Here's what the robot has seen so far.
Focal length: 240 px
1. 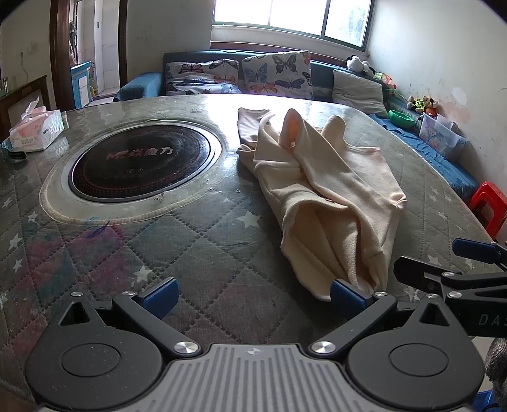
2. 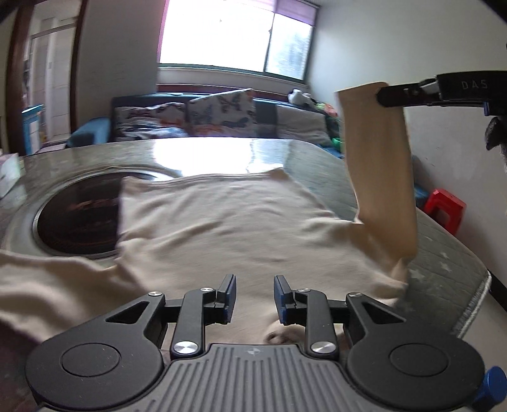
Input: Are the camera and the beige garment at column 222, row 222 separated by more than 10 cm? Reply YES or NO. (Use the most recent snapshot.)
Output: YES
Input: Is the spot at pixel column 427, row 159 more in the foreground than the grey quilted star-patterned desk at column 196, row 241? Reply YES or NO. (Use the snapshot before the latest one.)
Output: NO
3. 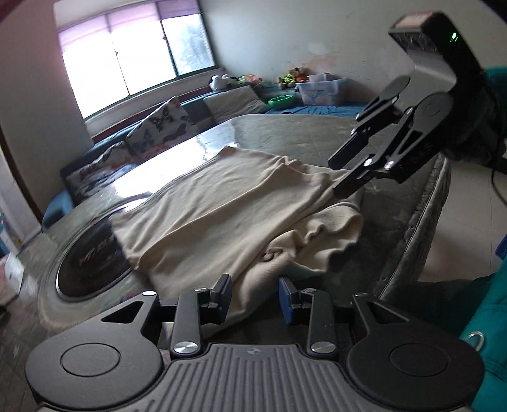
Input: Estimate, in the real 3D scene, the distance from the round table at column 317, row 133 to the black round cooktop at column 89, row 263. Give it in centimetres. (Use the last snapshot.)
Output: 50.0 cm
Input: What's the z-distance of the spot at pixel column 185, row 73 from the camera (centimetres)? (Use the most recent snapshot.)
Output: 265.9 cm
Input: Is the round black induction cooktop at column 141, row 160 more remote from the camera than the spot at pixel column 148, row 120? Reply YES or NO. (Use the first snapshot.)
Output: NO
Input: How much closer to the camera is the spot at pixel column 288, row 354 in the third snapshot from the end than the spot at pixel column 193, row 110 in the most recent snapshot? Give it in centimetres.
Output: 204.6 cm
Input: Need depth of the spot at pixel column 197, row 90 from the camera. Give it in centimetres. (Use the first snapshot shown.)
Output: 149.6 cm
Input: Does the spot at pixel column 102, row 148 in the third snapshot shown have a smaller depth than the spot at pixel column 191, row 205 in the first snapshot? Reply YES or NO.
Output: NO
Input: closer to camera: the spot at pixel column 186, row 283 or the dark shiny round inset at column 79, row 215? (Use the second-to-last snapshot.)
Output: The spot at pixel column 186, row 283
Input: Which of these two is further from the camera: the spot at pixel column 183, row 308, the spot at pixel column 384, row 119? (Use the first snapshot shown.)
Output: The spot at pixel column 384, row 119
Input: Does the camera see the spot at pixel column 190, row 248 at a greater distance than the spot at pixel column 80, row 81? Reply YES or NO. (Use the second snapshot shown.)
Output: NO
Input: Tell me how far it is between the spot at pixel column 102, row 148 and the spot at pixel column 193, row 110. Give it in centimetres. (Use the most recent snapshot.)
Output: 96.2 cm
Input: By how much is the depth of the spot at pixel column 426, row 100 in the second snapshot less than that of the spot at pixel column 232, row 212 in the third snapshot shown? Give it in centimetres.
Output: 14.6 cm
